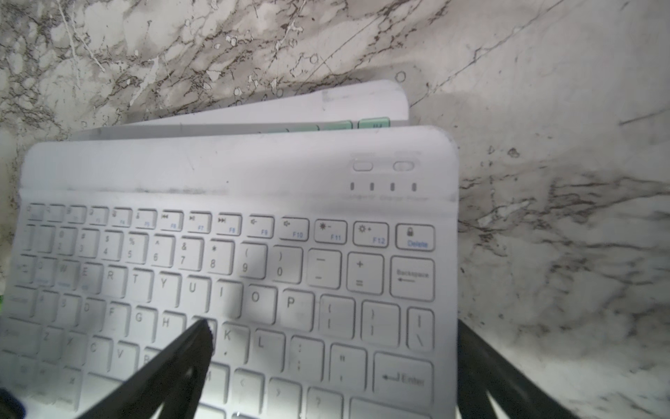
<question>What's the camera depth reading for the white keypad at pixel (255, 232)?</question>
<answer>11.0 centimetres or so.</answer>
